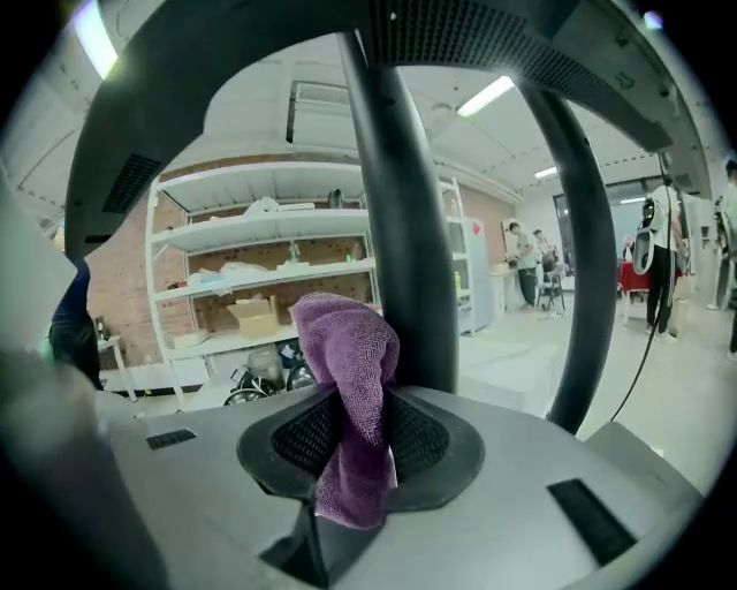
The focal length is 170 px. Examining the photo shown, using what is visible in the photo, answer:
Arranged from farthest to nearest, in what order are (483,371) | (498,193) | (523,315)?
(498,193)
(523,315)
(483,371)

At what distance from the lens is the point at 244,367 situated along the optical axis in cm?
100.3

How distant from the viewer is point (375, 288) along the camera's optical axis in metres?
2.087

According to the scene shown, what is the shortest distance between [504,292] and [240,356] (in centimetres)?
419.9

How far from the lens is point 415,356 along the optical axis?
0.332 ft

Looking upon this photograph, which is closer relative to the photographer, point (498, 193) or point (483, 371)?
point (483, 371)

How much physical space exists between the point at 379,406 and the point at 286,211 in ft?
4.504

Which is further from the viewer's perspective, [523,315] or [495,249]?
[495,249]

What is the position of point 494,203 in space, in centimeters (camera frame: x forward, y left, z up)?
(345.1, -322.3, 232.0)

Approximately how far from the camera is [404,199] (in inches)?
3.57

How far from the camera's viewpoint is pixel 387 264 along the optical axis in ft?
0.339

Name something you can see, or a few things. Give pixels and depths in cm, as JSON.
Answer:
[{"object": "cloth", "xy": [351, 402], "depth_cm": 8.9}]

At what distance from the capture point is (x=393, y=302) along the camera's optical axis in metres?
0.109

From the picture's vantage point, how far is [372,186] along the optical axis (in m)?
0.100

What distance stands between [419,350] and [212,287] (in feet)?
4.460

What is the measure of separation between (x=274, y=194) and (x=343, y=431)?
200.3 centimetres

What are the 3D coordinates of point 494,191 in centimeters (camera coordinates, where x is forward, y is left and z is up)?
(326.9, -312.9, 253.1)

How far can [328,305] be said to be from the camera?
0.120 metres
